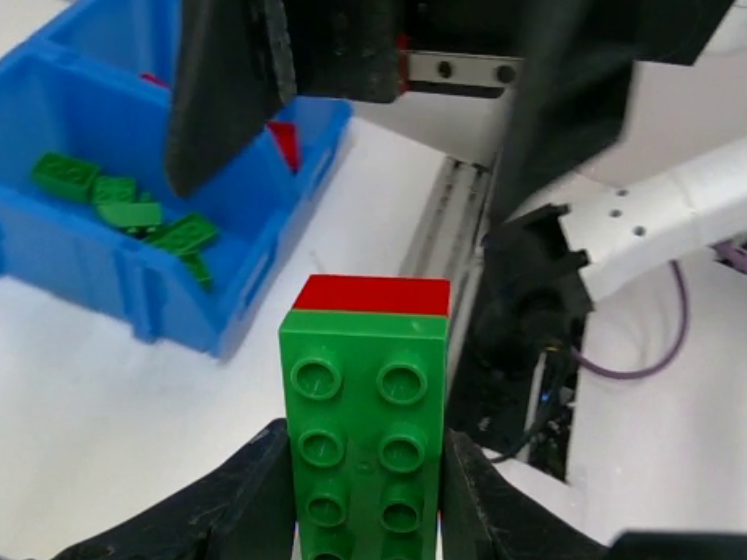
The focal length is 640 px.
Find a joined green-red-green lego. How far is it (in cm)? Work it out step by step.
Position in the image: (363, 339)
Endpoints: (288, 425), (443, 432)
Span in pixels = sqrt((443 - 288)^2 + (432 - 425)^2) = 155 px
Real span: about 3.1 cm
Distance from the camera = focal length * real span / span in pixels = 640 * 3.1 / 155 = 12.8 cm
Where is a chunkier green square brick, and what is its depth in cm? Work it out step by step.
Position in the image: (62, 175)
Endpoints: (35, 166), (92, 185)
Span in pixels = sqrt((92 - 35)^2 + (185 - 166)^2) = 60 px
Real span: about 4.8 cm
Distance from the camera = focal length * real span / span in pixels = 640 * 4.8 / 60 = 51.2 cm
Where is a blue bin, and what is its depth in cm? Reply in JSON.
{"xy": [68, 94], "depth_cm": 50.5}
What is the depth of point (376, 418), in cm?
12.5
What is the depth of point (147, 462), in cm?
45.4
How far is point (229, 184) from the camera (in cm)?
53.4
